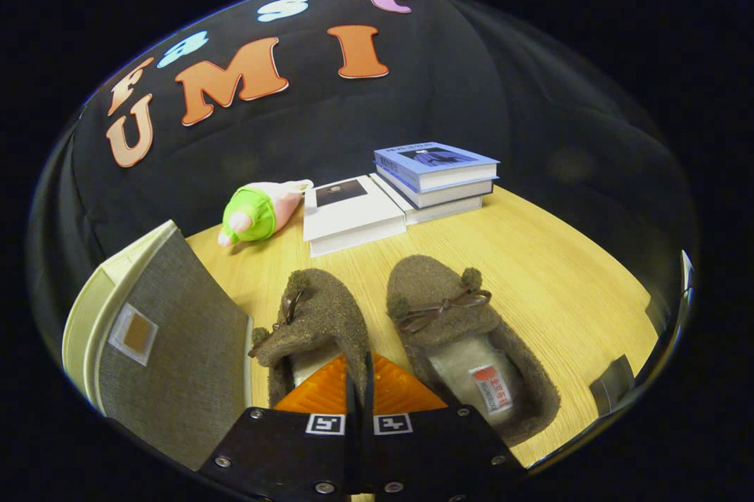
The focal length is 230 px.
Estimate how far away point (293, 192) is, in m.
0.386
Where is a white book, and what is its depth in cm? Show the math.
Pixel: (353, 216)
Edges: (303, 225), (392, 201)
Size in pixels = sqrt((392 - 303)^2 + (225 - 201)^2) = 92 px
True size ≈ 16.6 cm
Distance = focal length * true size / size in pixels = 230 * 16.6 / 92 = 41.5 cm
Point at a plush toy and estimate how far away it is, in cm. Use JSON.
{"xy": [262, 204], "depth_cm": 38.7}
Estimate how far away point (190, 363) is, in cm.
12.6
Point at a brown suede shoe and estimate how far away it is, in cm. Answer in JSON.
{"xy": [471, 359], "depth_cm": 14.1}
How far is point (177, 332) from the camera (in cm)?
12.8
